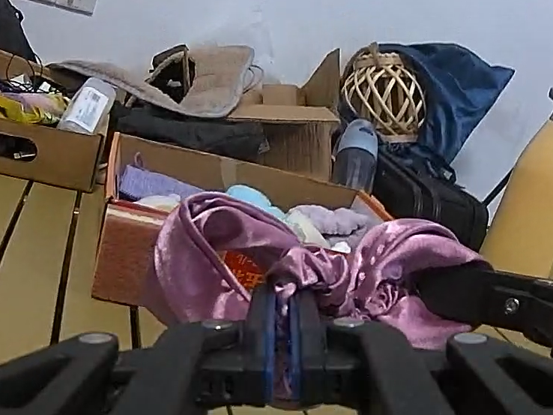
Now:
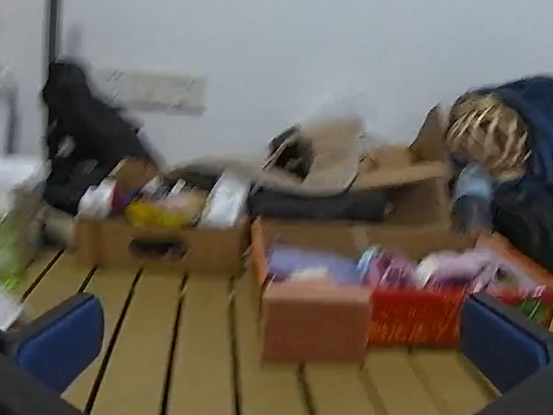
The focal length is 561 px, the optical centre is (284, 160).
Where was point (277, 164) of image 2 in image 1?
[156, 82]
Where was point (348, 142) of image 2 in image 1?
[234, 69]
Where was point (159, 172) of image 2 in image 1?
[29, 68]
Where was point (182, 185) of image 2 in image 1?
[50, 87]
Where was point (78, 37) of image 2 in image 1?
out of view
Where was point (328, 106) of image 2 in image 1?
[223, 30]
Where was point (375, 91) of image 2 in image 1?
[276, 25]
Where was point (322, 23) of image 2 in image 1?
out of view
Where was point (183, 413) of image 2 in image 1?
out of view
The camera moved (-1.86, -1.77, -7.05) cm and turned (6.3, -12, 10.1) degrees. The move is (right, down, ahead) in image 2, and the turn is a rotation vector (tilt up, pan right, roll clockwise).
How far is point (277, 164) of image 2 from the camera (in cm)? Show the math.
In image 1: (156, 82)
Lens distortion: small
Without the rotation = (156, 82) rotated by (-6.3, 12, -10.1) degrees = (270, 158)
Shift in x = 270 - 277 = -7 px, too small to triangulate
Depth by eye: about 109.7 cm
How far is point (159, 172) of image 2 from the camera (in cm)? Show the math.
In image 1: (29, 68)
Lens distortion: too large to triangulate
Depth by eye: about 96.8 cm
